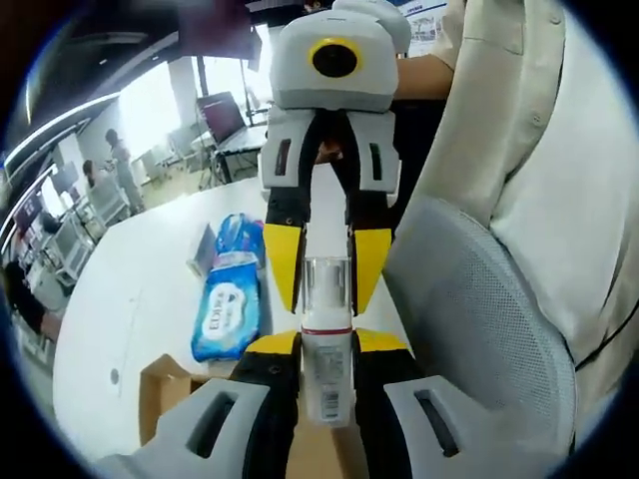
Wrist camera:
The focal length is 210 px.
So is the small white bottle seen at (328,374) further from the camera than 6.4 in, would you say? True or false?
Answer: False.
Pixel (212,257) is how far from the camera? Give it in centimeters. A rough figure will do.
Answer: 41 cm.
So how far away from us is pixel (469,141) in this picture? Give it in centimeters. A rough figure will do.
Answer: 20 cm.
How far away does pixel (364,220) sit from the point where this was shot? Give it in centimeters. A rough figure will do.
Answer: 11 cm.
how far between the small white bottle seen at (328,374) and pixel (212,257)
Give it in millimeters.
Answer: 398 mm.
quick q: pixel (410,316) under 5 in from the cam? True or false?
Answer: False.
